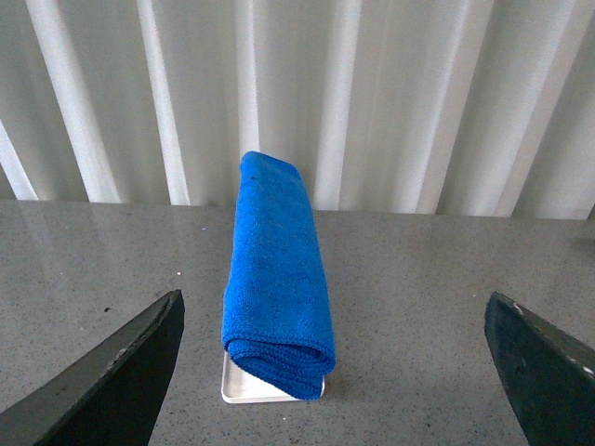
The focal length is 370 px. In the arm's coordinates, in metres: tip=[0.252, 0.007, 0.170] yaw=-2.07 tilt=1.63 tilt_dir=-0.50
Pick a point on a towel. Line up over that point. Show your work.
Towel: at (277, 269)
Going straight down, the gripper lands: below the picture
Offset right in the picture ≈ -0.022 m
Offset up in the picture ≈ 0.212 m
Picture right, in the arm's axes = (cos(yaw), sin(yaw)) = (cos(-2.07), sin(-2.07)) = (-0.479, -0.878)
Picture up, in the arm's axes = (-sin(yaw), cos(yaw)) = (0.878, -0.479)
Move = offset right · picture right + offset up · picture up = -0.022 · (-0.479, -0.878) + 0.212 · (0.878, -0.479) = (0.197, -0.082) m
New position = tip + move = (0.252, 0.007) + (0.197, -0.082) = (0.449, -0.075) m
Distance to move = √(0.197² + (-0.082)²) = 0.213 m
Lined up to begin with (within 0.02 m)? 0.213 ≥ 0.02, so no
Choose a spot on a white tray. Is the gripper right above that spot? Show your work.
White tray: at (237, 388)
Going straight down, the gripper lands: below the picture
Offset right in the picture ≈ -0.063 m
Offset up in the picture ≈ 0.191 m
Picture right, in the arm's axes = (cos(yaw), sin(yaw)) = (cos(-2.07), sin(-2.07)) = (-0.479, -0.878)
Picture up, in the arm's axes = (-sin(yaw), cos(yaw)) = (0.878, -0.479)
Move = offset right · picture right + offset up · picture up = -0.063 · (-0.479, -0.878) + 0.191 · (0.878, -0.479) = (0.198, -0.036) m
New position = tip + move = (0.252, 0.007) + (0.198, -0.036) = (0.450, -0.029) m
Distance to move = √(0.198² + (-0.036)²) = 0.201 m
Lined up (within 0.02 m)? 0.201 ≥ 0.02, so no
